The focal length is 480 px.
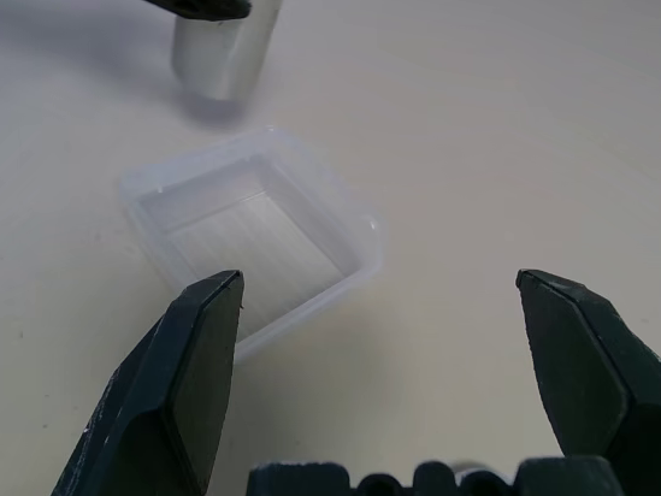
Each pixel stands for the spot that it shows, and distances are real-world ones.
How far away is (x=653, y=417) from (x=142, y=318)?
0.705 feet

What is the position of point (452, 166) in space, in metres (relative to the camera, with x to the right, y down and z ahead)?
(0.092, -0.061, 0.357)

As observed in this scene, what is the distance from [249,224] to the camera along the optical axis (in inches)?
11.20

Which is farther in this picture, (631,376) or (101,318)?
(101,318)

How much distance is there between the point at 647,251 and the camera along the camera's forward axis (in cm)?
32.9

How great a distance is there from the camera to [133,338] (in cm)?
22.5

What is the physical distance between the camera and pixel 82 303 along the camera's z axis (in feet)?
0.76

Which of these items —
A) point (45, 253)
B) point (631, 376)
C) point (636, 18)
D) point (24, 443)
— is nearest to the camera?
point (631, 376)

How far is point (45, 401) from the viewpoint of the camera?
200mm

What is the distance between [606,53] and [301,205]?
485mm

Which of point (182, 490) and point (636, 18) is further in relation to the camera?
point (636, 18)

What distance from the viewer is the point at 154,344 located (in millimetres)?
88

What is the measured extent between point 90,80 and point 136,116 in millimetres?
56

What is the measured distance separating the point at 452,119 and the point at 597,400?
0.35 m

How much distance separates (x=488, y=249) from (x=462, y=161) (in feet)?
0.29

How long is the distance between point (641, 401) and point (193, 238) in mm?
232

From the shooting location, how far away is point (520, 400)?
0.774 feet

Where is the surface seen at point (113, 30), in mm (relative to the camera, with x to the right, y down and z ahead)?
(-182, -183, 405)

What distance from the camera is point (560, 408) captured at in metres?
0.10

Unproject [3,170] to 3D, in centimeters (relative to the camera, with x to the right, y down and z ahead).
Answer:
(-19.2, -4.5, 28.2)

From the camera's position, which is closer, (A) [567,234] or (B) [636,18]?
(A) [567,234]

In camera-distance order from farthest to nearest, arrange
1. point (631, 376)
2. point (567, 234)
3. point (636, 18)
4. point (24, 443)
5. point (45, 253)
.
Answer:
point (636, 18), point (567, 234), point (45, 253), point (24, 443), point (631, 376)

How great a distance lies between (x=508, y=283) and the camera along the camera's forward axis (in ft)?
0.94
